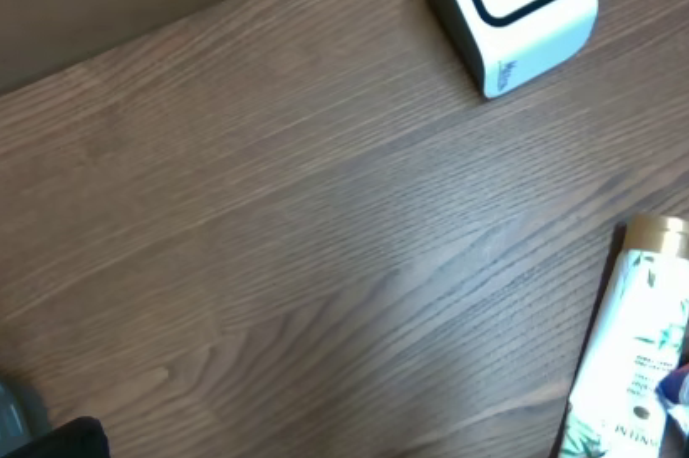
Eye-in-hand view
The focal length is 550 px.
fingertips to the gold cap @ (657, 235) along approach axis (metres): 0.255
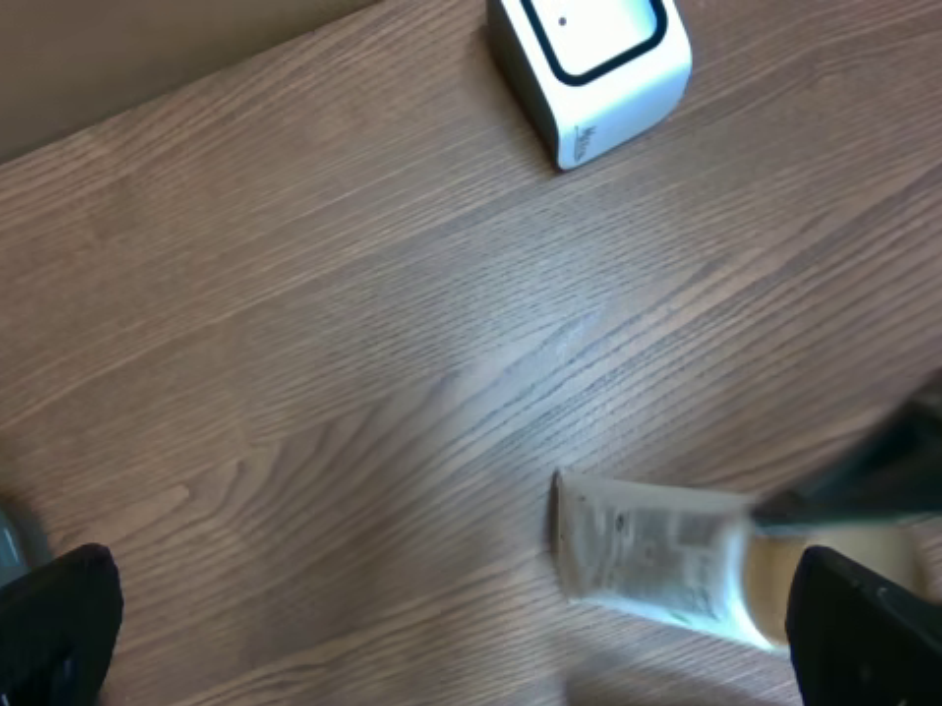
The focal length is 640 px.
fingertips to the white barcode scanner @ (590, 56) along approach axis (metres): 0.325
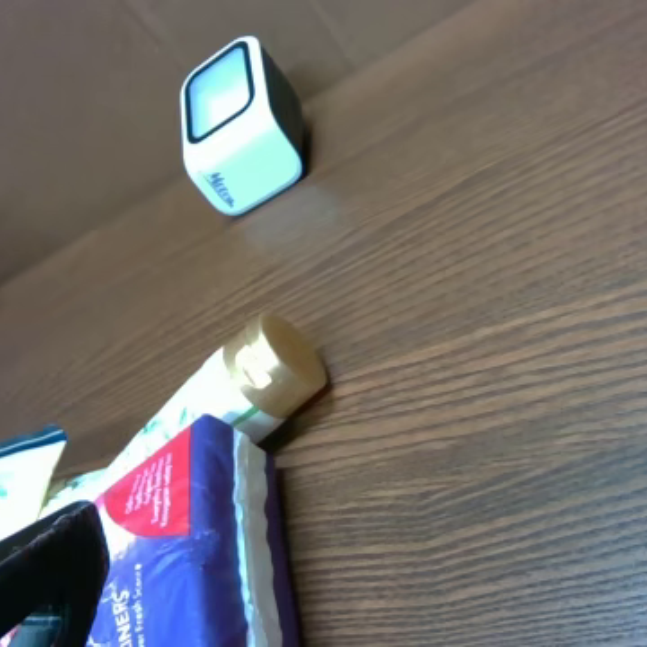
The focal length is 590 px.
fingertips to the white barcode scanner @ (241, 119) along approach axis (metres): 0.403
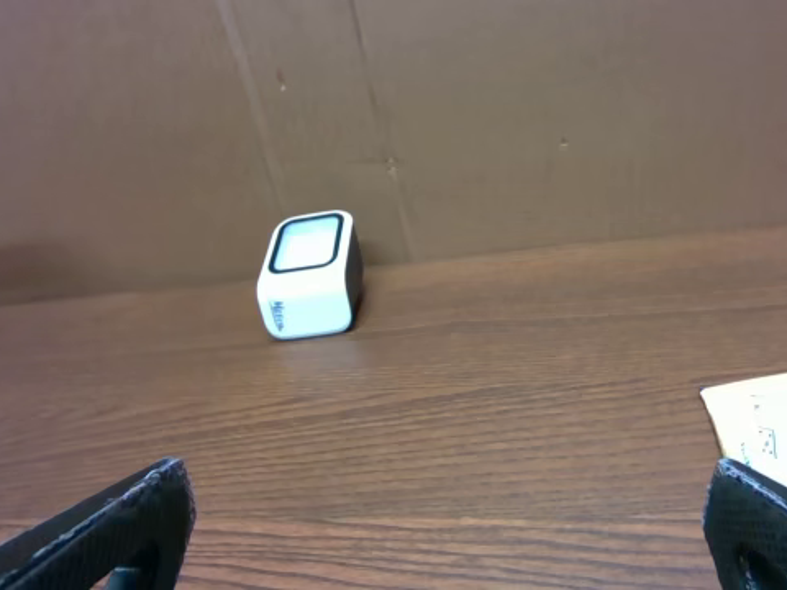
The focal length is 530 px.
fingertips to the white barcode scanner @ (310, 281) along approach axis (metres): 0.392
